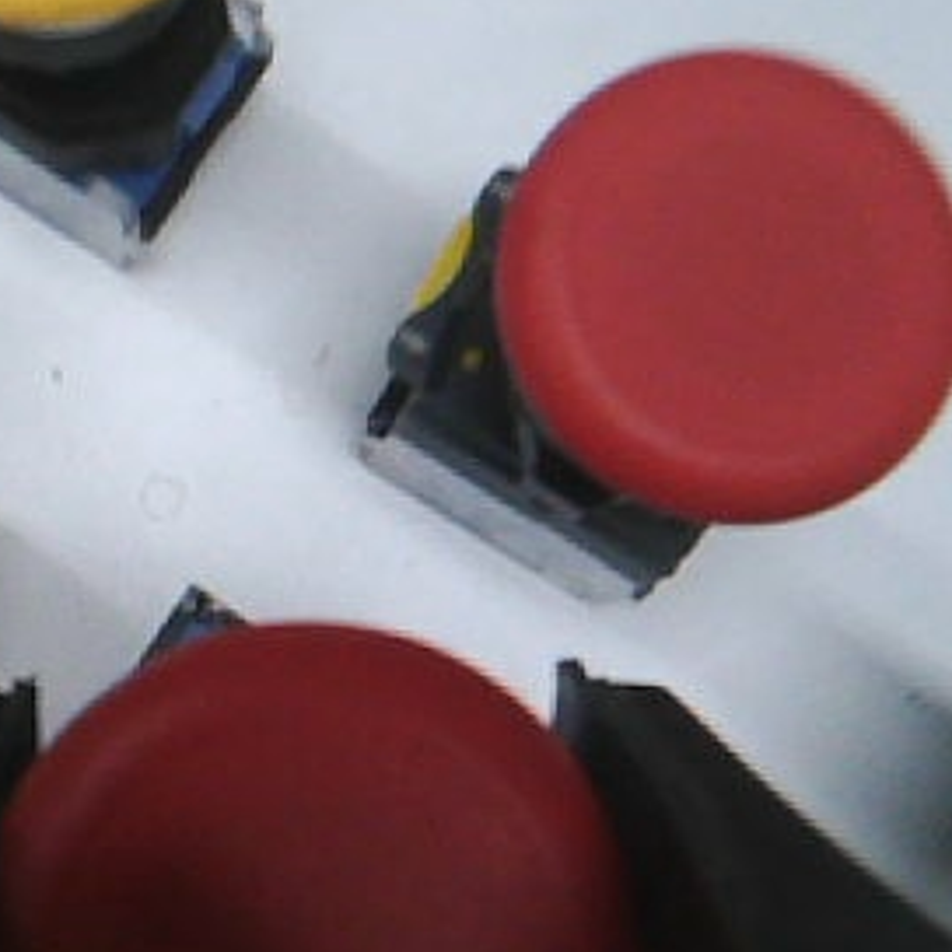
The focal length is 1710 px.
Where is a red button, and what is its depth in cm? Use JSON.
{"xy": [729, 271], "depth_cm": 13.7}
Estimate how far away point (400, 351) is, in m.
0.172
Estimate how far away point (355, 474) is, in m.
0.209
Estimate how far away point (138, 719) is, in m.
0.103
